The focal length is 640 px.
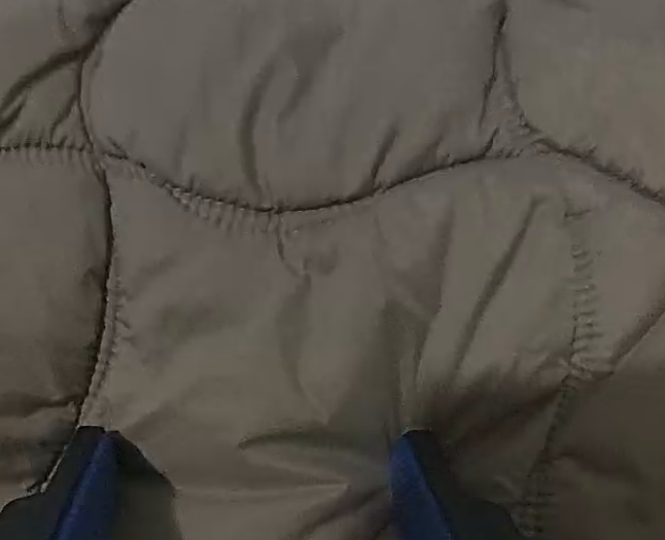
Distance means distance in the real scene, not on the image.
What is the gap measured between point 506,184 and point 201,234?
2.36 inches

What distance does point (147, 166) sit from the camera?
0.377 ft

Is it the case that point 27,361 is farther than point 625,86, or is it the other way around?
point 625,86

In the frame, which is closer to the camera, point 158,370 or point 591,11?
point 158,370

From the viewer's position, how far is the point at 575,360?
111mm

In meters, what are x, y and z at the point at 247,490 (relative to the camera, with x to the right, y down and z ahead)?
(-0.014, 0.039, 0.106)

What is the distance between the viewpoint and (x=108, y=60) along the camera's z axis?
12.4cm

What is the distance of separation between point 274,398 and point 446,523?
0.04 metres

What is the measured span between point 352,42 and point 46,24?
70mm

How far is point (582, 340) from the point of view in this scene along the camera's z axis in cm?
11.2

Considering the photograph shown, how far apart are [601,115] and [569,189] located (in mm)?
25

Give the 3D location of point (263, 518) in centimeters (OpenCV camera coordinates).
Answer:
(-1.1, 4.4, 10.4)

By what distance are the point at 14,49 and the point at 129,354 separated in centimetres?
7.6

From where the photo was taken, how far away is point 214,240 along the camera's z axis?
0.372 ft

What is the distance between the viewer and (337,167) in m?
0.12

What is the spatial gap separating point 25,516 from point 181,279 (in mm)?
50

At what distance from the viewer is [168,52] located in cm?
12.6

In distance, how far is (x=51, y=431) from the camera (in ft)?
0.34

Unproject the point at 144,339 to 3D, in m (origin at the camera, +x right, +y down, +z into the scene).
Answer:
(-0.033, 0.013, 0.108)

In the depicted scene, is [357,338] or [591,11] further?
[591,11]

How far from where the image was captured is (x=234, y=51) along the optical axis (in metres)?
0.13
